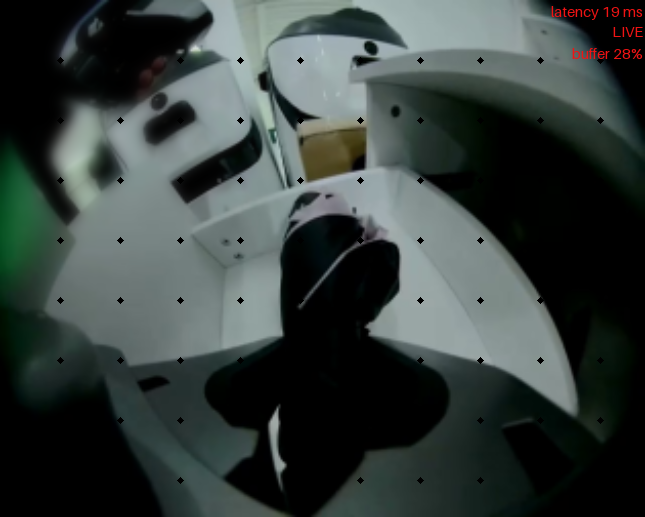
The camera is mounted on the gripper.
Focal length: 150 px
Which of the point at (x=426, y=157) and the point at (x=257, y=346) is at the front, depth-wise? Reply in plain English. The point at (x=257, y=346) is closer to the camera.
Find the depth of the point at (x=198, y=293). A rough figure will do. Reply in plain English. 16 cm or so.
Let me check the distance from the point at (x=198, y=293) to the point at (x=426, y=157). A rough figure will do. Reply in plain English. They're about 39 cm apart.
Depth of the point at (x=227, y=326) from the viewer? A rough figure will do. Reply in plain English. Approximately 18 cm.
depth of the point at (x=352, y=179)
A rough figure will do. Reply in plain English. I'd say 19 cm.
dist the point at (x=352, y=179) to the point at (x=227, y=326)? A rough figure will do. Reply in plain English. roughly 27 cm
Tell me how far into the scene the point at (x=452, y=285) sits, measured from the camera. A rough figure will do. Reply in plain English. About 16 cm from the camera.
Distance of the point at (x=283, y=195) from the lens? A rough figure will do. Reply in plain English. 18 cm from the camera.
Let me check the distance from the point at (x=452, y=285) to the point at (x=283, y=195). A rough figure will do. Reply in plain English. About 24 cm, straight-line.
